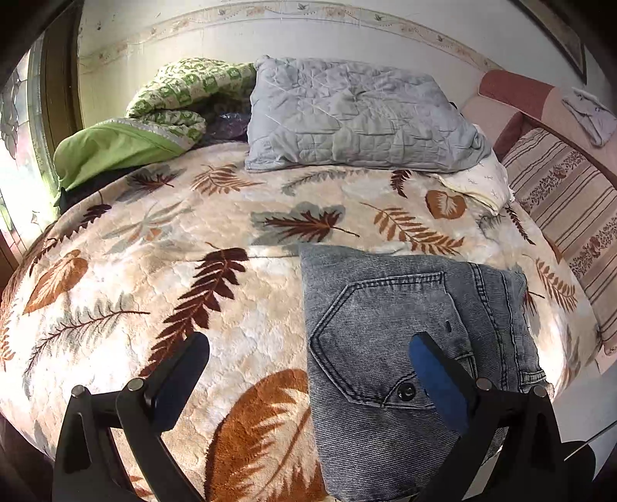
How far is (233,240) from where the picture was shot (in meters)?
0.303

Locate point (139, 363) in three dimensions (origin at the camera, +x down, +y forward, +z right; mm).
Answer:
(90, 163, -155)

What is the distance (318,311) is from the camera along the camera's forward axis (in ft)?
0.645

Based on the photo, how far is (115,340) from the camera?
17.3 cm

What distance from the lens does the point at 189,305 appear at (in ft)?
0.717

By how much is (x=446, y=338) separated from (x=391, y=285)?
0.069 m

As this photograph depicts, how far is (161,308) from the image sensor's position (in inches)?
8.30

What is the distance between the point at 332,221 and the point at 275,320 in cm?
19.3

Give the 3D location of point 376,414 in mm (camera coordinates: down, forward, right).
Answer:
(102, 134, 47)

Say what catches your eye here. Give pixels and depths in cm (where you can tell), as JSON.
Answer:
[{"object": "striped cushion", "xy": [571, 216]}, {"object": "pink headboard", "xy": [540, 97]}, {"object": "leaf-print blanket", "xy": [193, 239], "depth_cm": 29.8}, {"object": "green blanket roll", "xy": [154, 116], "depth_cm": 41.7}, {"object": "blue denim pants", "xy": [401, 348], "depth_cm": 16.5}, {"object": "grey quilted pillow", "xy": [355, 116], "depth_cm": 44.7}]

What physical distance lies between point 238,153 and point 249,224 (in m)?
0.317

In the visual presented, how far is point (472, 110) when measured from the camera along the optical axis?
2.315ft

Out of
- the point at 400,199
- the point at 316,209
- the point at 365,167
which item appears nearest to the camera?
the point at 316,209

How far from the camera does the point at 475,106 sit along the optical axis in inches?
27.38

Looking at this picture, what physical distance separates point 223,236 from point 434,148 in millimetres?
520

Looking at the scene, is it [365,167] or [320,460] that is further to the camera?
[365,167]

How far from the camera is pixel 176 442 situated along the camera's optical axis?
0.123m

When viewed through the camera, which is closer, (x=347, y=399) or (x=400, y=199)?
(x=347, y=399)
